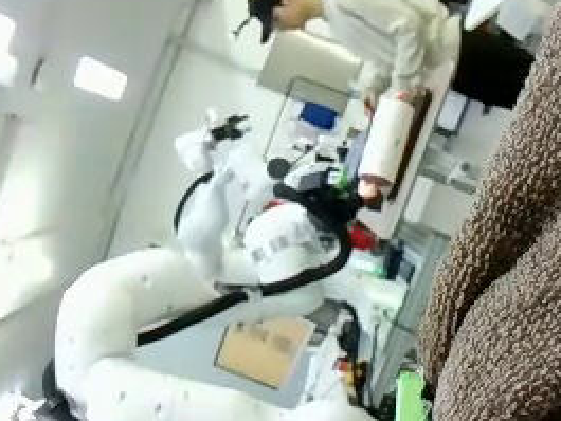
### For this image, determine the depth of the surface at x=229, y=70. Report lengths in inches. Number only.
229.8

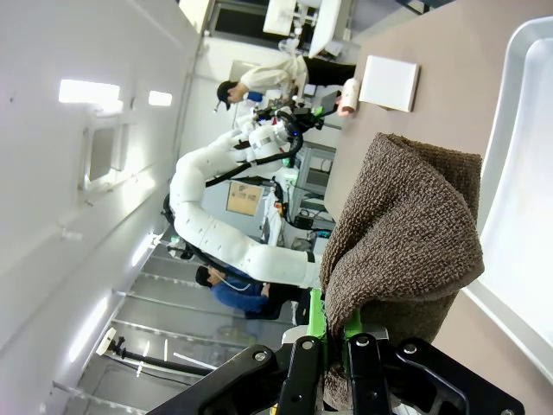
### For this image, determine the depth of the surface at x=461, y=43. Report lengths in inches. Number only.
16.0

